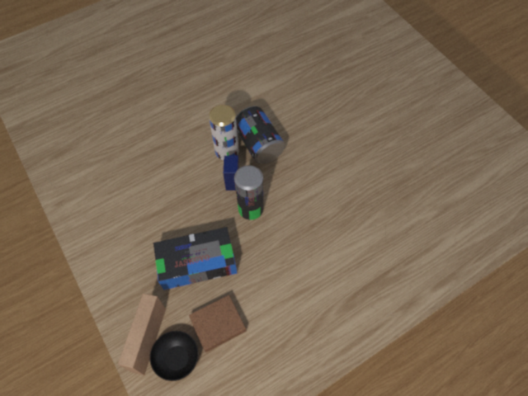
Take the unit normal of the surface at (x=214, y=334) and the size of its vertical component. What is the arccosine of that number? 0 deg
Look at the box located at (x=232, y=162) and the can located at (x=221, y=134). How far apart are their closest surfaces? 1.2 inches
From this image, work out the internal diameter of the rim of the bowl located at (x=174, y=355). 3.2 inches
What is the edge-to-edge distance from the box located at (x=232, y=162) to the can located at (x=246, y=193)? 1.0 inches
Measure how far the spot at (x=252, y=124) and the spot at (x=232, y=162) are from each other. 4.1 inches
